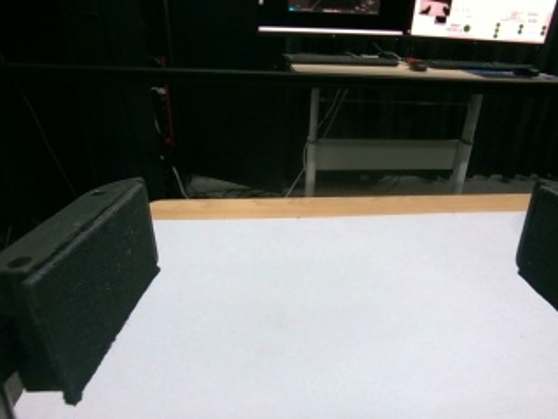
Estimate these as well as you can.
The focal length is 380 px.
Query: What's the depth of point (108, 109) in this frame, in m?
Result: ~1.39 meters
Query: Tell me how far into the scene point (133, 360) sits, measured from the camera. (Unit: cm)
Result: ~26 centimeters
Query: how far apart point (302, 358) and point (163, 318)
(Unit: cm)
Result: ~11 centimeters
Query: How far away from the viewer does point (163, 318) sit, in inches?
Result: ~12 inches
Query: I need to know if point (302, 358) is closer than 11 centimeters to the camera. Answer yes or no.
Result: no
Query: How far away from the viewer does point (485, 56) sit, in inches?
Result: ~72 inches
